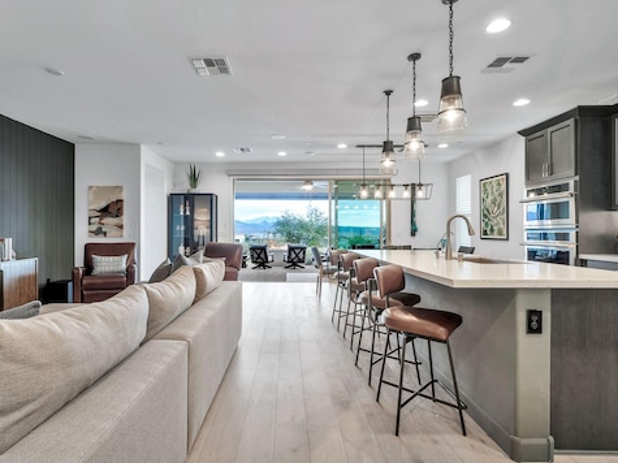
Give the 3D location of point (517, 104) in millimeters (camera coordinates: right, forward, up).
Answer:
(2585, 4732, 1588)

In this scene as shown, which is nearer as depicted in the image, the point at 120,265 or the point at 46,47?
the point at 46,47

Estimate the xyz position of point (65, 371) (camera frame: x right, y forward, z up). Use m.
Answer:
(-0.69, 0.98, -0.39)

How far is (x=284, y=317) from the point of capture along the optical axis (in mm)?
4748

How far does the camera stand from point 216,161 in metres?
8.55

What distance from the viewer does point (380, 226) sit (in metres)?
8.91

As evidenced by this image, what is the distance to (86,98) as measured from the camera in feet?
13.8

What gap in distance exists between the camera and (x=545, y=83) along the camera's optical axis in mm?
4081

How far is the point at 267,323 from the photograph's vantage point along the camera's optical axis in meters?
4.47

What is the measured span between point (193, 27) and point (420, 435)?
3.20 meters

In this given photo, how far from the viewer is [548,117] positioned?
5.26m

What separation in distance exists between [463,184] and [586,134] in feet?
12.3

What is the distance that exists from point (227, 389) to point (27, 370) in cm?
187

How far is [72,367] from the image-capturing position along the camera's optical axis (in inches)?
39.7

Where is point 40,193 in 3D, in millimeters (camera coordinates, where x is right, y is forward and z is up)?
(-4353, 5651, 621)

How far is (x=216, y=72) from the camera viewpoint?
3.58 meters

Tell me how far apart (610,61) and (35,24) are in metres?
4.95

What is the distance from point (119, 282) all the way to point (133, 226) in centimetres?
155

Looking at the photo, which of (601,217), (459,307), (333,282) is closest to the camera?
(459,307)

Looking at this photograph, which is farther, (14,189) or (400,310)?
(14,189)

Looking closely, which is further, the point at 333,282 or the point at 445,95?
the point at 333,282

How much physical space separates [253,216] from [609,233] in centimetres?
1042

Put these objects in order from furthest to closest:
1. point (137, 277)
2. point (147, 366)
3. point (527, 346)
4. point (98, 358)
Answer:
point (137, 277) > point (527, 346) > point (147, 366) > point (98, 358)
